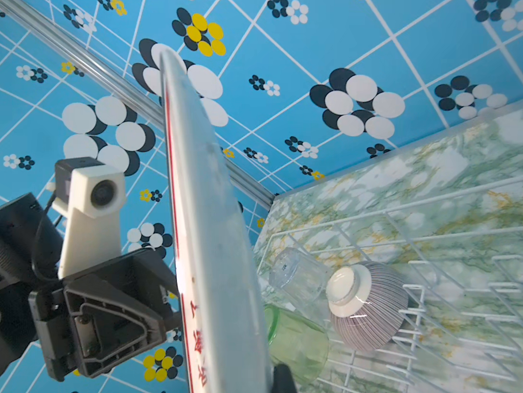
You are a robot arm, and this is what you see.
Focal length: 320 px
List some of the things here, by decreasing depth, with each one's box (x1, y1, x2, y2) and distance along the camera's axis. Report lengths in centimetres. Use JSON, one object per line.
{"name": "clear glass cup", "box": [269, 248, 331, 327], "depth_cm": 47.2}
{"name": "clear glass cup", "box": [264, 305, 329, 385], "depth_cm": 43.6}
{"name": "striped bowl", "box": [326, 261, 408, 351], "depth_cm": 38.5}

